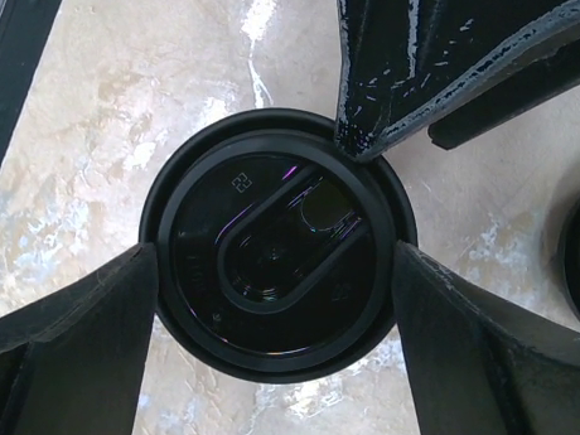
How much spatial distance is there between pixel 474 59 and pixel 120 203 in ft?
0.678

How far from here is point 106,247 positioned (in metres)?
0.267

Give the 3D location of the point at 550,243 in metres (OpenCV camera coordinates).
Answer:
(0.128, 0.013, 0.245)

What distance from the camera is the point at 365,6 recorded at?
12.5 centimetres

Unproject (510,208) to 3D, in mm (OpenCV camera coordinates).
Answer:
(108, -4, 245)

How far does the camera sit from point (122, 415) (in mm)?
116

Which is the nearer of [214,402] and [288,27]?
[288,27]

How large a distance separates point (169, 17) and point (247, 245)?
0.161m

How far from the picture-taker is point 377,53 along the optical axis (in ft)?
0.415

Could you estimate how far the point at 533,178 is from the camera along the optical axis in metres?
0.243

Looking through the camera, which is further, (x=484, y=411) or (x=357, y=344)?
(x=357, y=344)

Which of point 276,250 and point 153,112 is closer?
point 276,250

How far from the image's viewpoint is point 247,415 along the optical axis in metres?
0.268

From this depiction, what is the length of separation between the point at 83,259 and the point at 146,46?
0.119 metres

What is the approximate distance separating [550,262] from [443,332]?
17.0 centimetres

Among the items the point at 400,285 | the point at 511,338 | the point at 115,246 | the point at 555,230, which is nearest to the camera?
the point at 511,338

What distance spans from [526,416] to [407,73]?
81mm

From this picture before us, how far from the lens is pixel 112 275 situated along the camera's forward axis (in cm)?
11.3

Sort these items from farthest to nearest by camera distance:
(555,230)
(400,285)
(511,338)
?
(555,230) → (400,285) → (511,338)

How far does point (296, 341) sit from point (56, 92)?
0.198m

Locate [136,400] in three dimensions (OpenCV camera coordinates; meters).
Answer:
(-0.038, 0.046, 0.125)

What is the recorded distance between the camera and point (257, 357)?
15.1cm

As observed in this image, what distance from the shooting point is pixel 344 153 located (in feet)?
0.477
